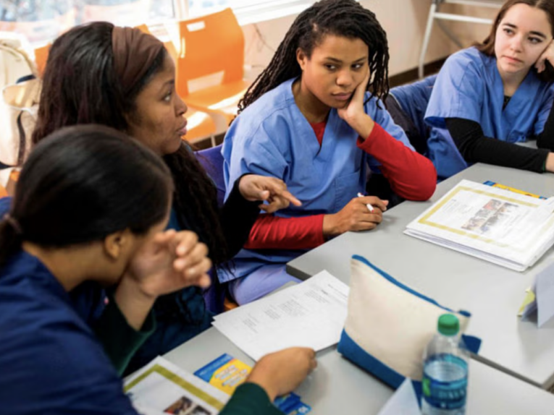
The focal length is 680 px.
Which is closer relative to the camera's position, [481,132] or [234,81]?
[481,132]

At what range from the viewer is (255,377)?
1.07m

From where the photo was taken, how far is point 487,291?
4.55ft

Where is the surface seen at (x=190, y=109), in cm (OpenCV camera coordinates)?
(-42, -48, 329)

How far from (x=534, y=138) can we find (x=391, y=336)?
1.42 m

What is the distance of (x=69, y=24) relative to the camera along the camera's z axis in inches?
140

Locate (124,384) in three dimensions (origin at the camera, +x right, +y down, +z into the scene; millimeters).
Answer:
(-254, 297, 1134)

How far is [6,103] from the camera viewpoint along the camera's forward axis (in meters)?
2.57

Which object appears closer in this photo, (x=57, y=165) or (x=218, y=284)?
(x=57, y=165)

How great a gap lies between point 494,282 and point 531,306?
0.14 meters

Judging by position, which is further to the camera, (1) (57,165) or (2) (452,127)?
(2) (452,127)

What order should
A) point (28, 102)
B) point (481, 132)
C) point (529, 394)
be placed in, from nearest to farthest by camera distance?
point (529, 394) < point (481, 132) < point (28, 102)

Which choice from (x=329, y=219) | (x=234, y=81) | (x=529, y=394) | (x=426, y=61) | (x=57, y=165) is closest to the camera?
(x=57, y=165)

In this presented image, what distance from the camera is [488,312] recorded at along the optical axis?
132cm

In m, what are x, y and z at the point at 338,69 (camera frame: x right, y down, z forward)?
(0.16, -0.35, 1.73)

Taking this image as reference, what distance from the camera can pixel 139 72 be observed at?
129cm

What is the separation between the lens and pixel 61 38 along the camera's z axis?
1293mm

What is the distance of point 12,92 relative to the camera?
259 centimetres

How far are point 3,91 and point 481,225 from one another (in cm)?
186

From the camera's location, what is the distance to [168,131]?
54.1 inches

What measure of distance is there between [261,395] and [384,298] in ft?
0.84

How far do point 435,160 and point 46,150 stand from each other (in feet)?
5.36

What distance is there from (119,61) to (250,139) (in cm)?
55
